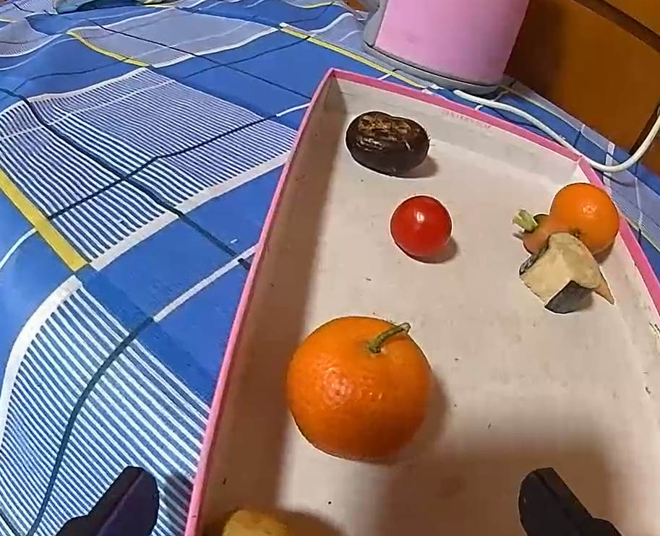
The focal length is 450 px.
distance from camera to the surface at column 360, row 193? 8.3 inches
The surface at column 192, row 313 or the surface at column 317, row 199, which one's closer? The surface at column 192, row 313
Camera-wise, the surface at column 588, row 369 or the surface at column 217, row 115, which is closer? The surface at column 588, row 369
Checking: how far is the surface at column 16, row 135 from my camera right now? 7.9 inches
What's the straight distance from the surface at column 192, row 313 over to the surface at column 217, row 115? 6.1 inches
